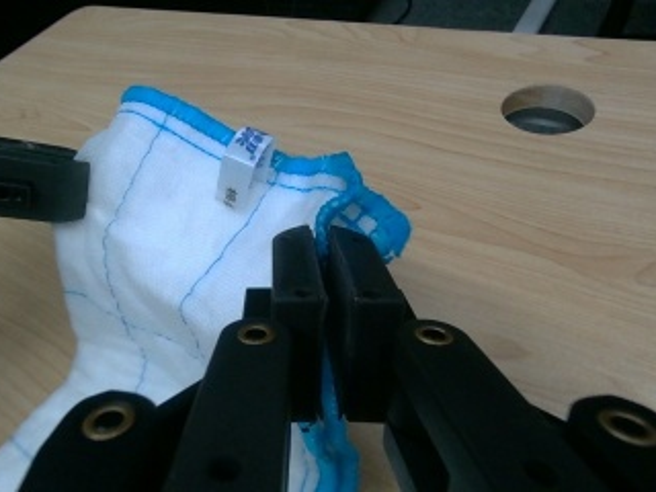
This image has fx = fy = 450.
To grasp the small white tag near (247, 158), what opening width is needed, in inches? 0.4 inches
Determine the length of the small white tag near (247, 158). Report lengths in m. 0.022 meters
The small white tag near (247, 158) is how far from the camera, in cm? 11.7 centimeters
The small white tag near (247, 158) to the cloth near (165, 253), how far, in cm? 4.4 centimeters
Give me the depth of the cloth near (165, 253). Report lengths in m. 0.141 meters
